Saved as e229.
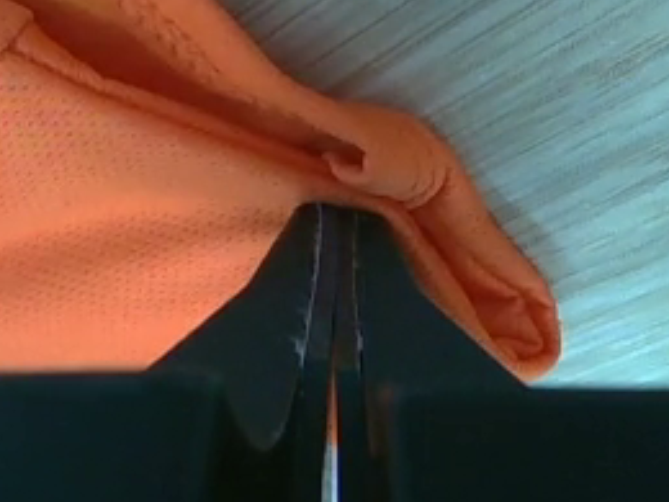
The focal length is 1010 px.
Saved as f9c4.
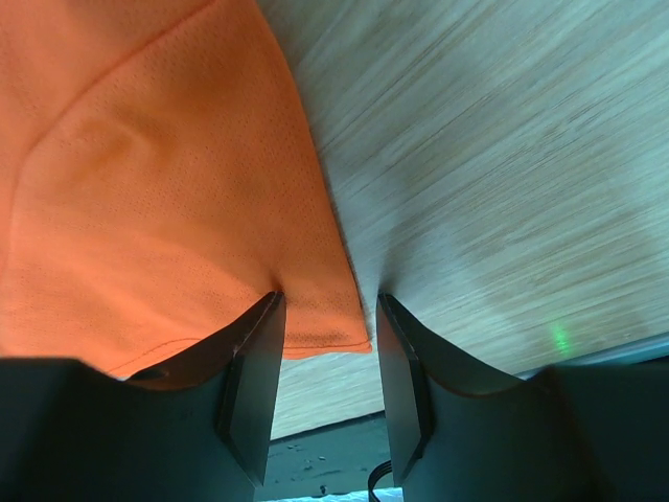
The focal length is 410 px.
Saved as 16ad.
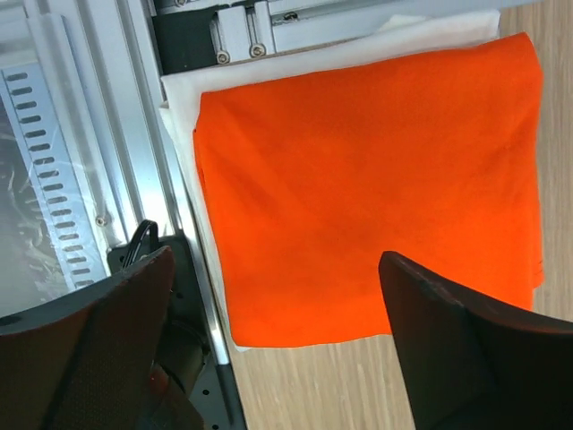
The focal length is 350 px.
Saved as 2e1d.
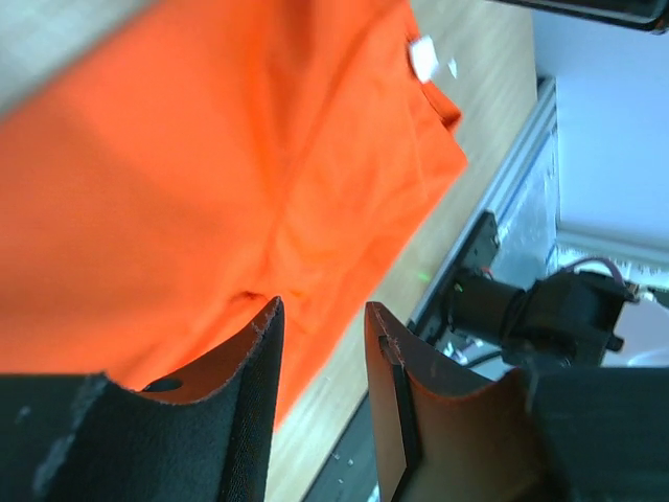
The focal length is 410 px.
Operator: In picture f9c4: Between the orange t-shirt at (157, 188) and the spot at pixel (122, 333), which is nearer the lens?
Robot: It's the orange t-shirt at (157, 188).
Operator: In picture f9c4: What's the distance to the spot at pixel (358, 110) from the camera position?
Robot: The spot at pixel (358, 110) sits about 9.6 cm away.
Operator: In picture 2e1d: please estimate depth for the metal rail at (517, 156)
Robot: Its depth is about 48.0 cm.
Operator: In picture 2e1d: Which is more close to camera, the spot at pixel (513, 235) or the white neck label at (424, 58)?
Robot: The white neck label at (424, 58).
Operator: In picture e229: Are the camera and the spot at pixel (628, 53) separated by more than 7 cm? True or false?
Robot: True.
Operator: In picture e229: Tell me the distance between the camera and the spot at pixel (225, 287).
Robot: That's 16.0 cm.
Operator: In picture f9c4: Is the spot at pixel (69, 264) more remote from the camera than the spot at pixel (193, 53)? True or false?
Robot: True.
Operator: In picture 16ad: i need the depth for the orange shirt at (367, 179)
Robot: About 24.4 cm from the camera.
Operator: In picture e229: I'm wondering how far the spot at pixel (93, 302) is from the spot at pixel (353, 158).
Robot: Best guess: 5.4 cm.
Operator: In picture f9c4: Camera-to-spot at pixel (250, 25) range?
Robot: Somewhere near 8.3 cm.
